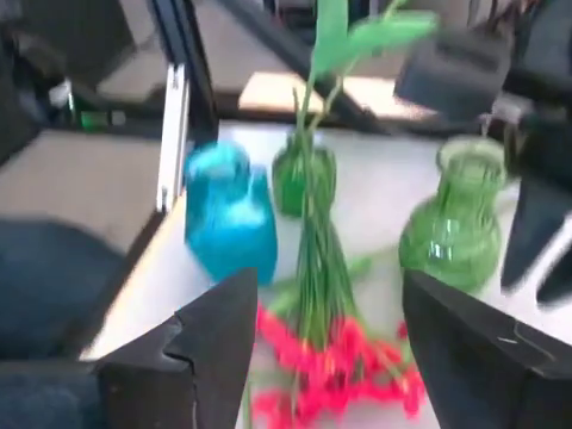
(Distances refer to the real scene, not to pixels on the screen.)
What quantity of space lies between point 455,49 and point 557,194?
0.224ft

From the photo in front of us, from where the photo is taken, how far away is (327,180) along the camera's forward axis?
0.383 metres

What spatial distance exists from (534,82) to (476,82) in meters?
0.034

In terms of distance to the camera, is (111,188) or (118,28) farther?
(118,28)

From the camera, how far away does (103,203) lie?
5.553ft

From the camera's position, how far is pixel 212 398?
0.066 m

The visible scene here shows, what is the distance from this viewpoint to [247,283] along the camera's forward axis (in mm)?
93

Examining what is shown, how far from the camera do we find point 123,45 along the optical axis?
263.0 cm

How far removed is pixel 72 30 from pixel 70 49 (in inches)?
4.15

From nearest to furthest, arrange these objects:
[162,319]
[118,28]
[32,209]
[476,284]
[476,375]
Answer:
[476,375]
[476,284]
[162,319]
[32,209]
[118,28]

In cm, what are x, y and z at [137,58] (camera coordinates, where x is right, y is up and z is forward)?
(-100.9, 105.8, 264.1)

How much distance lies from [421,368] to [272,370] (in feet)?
0.724

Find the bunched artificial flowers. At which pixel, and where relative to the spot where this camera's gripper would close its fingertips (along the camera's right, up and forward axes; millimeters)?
(330, 365), offset (16, -80, 143)

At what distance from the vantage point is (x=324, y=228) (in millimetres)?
311

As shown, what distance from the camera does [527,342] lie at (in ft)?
0.209

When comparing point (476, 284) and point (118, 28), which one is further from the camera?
point (118, 28)

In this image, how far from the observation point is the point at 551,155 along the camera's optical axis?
13.9 centimetres

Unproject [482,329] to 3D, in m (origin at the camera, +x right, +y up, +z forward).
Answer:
(0.036, -0.021, 0.069)
